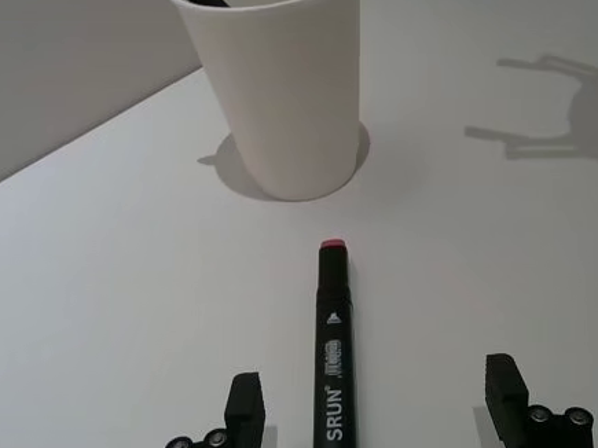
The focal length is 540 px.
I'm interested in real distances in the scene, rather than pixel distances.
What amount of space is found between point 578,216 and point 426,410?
12.9 centimetres

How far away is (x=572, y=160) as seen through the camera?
287mm

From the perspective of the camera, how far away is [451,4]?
44.4 centimetres

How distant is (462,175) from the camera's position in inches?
11.52

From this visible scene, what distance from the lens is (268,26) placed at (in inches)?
8.20

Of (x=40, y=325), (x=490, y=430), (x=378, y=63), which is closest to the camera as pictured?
(x=490, y=430)

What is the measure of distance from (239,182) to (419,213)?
0.11 m

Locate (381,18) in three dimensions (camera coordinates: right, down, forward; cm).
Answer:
(6.9, -17.3, 44.4)

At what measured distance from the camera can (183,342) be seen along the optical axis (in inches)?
9.67

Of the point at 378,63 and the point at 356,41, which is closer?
the point at 356,41

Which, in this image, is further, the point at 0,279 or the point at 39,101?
the point at 39,101

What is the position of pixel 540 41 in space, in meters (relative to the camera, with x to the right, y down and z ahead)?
(0.179, -0.135, 0.381)

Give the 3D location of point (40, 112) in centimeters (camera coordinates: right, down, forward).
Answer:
(-15.9, -6.9, 34.7)

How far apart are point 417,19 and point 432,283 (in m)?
0.27

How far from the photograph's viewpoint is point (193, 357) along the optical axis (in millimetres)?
240

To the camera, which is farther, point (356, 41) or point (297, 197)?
point (297, 197)

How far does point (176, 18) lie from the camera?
1.262 feet

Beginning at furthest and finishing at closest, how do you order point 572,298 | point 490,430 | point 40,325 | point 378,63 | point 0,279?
point 378,63
point 0,279
point 40,325
point 572,298
point 490,430

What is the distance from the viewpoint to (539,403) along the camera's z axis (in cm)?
19.8

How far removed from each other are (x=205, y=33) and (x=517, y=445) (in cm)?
18.5

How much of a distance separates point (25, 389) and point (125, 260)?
7.4cm

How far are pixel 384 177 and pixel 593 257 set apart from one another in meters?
0.12

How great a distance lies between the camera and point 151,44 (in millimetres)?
381
